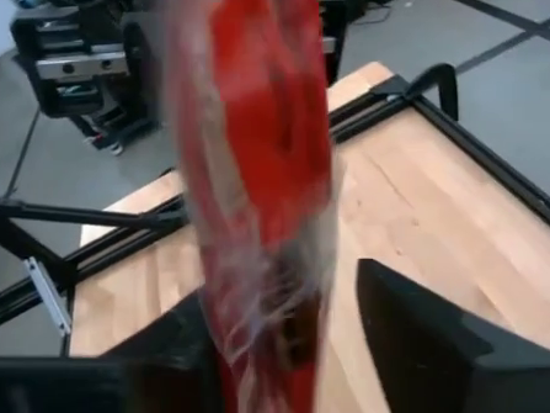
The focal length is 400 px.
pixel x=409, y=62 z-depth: 2.214 m
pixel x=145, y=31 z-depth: 0.197 m
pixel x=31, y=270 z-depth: 0.690 m
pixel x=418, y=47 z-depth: 2.270 m
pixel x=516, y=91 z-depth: 1.776 m
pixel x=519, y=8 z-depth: 2.144 m
